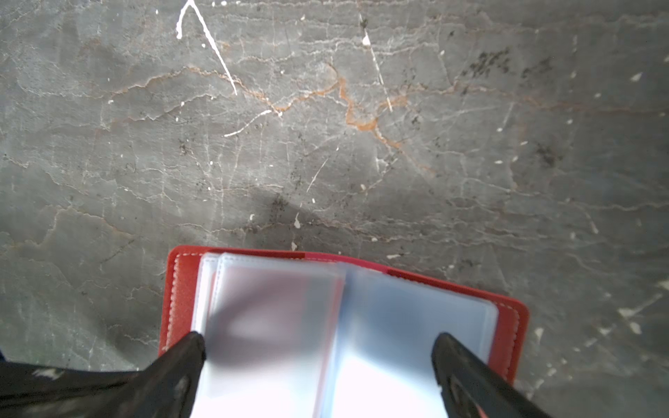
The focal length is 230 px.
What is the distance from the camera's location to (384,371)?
0.108m

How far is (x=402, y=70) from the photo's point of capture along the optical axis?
11.3cm

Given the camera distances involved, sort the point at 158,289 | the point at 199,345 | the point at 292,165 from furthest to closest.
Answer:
the point at 158,289, the point at 292,165, the point at 199,345

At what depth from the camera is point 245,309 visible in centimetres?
9.9

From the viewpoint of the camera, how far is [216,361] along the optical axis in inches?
3.88

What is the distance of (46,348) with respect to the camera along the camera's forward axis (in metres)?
0.191

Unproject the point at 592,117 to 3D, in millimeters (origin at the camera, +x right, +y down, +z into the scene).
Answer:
(110, -35, 95)

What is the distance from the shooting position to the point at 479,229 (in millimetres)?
107

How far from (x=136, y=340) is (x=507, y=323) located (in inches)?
8.78

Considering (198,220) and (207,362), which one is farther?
(198,220)

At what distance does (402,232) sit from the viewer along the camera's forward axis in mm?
115

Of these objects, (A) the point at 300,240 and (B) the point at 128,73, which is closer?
(A) the point at 300,240

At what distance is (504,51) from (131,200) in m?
0.226

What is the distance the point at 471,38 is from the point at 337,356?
150 millimetres

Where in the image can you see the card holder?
(181, 289)

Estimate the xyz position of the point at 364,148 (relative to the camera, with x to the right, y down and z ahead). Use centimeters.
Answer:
(2.2, -2.9, 11.9)

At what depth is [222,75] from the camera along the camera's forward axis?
0.140m

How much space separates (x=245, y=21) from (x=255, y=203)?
0.323 feet
